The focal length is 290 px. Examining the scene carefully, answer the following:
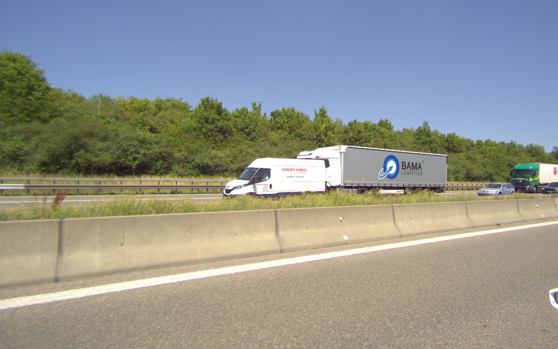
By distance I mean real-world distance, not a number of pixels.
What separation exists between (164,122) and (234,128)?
9.65 meters

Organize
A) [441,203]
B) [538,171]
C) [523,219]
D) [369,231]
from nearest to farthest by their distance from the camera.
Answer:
[369,231]
[441,203]
[523,219]
[538,171]

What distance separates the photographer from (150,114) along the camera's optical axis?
4105cm

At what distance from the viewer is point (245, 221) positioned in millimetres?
5571

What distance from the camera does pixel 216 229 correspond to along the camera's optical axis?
17.2 ft

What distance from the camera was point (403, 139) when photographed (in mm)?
67657

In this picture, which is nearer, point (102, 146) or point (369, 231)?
point (369, 231)

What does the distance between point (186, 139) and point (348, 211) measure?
1309 inches

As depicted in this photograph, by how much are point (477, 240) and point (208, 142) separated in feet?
115

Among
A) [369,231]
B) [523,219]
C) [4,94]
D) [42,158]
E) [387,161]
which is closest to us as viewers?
[369,231]

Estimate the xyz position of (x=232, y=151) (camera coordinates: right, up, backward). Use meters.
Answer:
(-6.03, 2.89, -37.53)

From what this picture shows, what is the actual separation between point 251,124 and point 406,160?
80.6 feet

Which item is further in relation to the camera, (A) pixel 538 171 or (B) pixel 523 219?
(A) pixel 538 171

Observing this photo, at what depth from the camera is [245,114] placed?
148 feet

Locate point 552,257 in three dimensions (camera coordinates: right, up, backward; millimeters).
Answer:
(5424, -1571, -5674)

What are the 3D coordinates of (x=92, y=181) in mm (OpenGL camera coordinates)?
(-15576, -566, -24299)

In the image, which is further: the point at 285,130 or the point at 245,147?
the point at 285,130

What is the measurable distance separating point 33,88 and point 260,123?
30.1 metres

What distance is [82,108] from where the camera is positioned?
3409 cm

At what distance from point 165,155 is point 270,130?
19.6 metres

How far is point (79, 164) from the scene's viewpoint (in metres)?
29.4

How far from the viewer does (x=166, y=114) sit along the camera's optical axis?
137 feet

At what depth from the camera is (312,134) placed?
2065 inches
